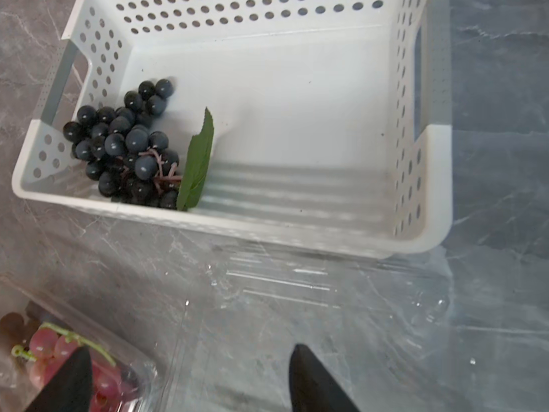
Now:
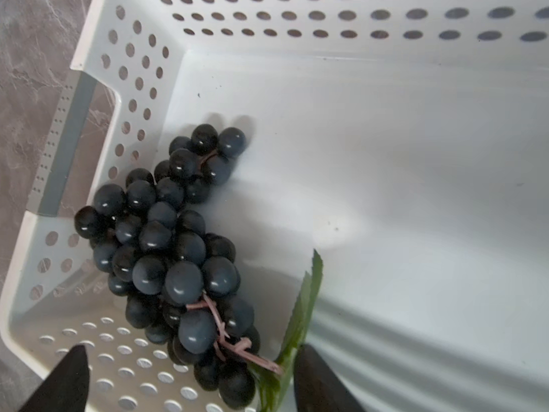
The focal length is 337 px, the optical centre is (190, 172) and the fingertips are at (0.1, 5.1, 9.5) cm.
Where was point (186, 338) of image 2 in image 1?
[139, 168]
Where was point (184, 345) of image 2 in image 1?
[137, 174]
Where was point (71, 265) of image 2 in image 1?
[59, 164]
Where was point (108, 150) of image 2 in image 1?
[84, 95]
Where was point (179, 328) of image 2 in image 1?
[135, 166]
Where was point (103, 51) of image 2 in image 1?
[81, 31]
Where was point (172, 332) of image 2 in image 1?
[126, 185]
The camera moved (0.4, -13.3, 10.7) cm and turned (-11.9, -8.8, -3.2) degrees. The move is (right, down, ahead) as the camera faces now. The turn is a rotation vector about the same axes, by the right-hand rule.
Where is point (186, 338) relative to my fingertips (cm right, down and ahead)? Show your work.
Same point in image 1: (139, 168)
Lens distortion: small
With the camera's turn undone = (139, 168) rotated by (11.9, 8.8, 3.2) degrees = (193, 96)
Parallax in y = 96 - 338 = -242 px
Pixels from centre = 96 - 172 = -76 px
Depth = (focal length × move down - pixels from centre × move ahead) / parallax = (337 × (-13.3) - (-76) × 10.7) / (-242) = (-4482.1 - (-813.2)) / (-242) = -3668.9 / (-242) = 15.2 cm
Right of the camera ≈ -0.2 cm
Down from the camera ≈ 7.0 cm
From the fingertips = (right, down, depth) - fingertips = (-0.2, 7.0, 15.2) - (0.1, 5.1, 9.5) = (-0.3, 1.9, 5.7) cm
Between the fingers? no
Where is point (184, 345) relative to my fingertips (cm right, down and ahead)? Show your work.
Same point in image 1: (137, 174)
Lens distortion: small
With the camera's turn undone = (137, 174) rotated by (11.9, 8.8, 3.2) degrees = (191, 102)
Parallax in y = 102 - 345 = -243 px
Pixels from centre = 102 - 172 = -70 px
Depth = (focal length × move down - pixels from centre × move ahead) / parallax = (337 × (-13.3) - (-70) × 10.7) / (-243) = (-4482.1 - (-749)) / (-243) = -3733.1 / (-243) = 15.4 cm
Right of the camera ≈ -0.3 cm
Down from the camera ≈ 7.3 cm
From the fingertips = (right, down, depth) - fingertips = (-0.3, 7.3, 15.4) - (0.1, 5.1, 9.5) = (-0.4, 2.2, 5.9) cm
Between the fingers? no
